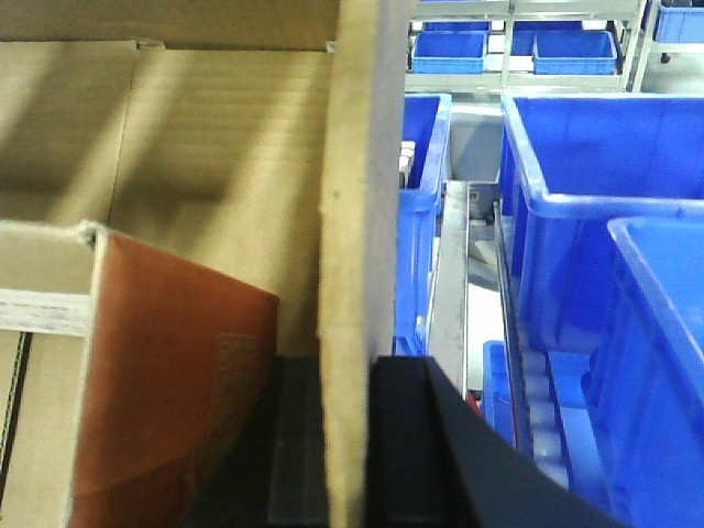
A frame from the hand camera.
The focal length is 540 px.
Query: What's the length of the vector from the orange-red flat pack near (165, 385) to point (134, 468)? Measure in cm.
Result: 1.6 cm
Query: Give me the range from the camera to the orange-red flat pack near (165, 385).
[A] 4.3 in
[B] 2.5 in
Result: A
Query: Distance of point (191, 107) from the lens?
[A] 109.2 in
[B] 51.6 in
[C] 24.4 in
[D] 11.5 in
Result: D
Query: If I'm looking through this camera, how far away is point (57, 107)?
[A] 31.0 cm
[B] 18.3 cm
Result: A
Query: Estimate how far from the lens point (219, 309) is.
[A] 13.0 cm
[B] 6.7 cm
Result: A
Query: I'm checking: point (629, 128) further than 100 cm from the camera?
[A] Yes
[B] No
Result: B
